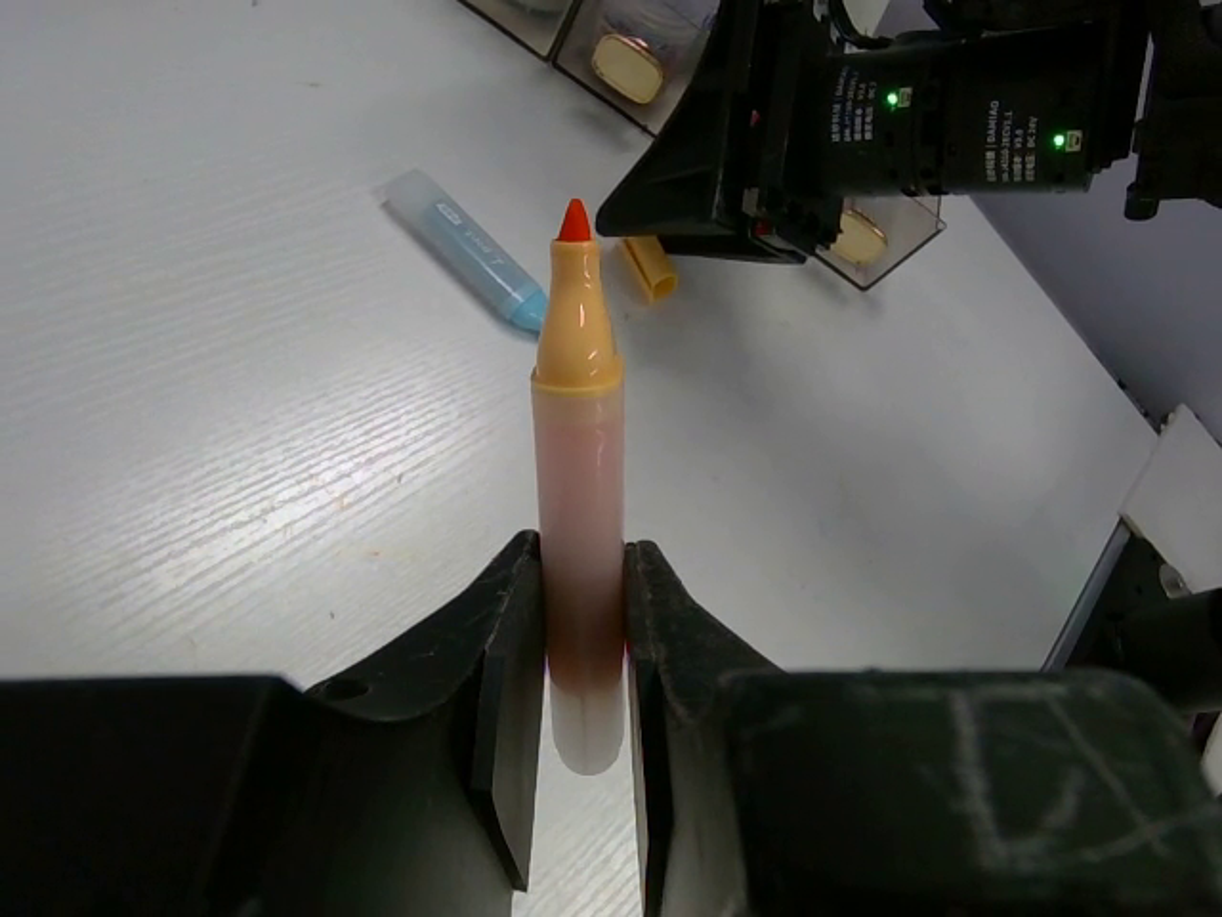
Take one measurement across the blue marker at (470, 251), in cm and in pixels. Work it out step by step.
Real span ≈ 2.3 cm
Edges: (452, 270), (488, 233)
Apparent span = √((488 - 452)² + (270 - 233)²) = 52 px
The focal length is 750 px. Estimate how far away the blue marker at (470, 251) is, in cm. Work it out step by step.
Depth = focal length · real span / apparent span = 750 · 2.3 / 52 = 33.2 cm
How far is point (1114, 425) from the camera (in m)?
0.563
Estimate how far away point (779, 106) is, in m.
0.291
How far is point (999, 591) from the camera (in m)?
0.420
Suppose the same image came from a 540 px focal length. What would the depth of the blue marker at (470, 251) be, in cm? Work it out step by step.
Depth = focal length · real span / apparent span = 540 · 2.3 / 52 = 23.9 cm
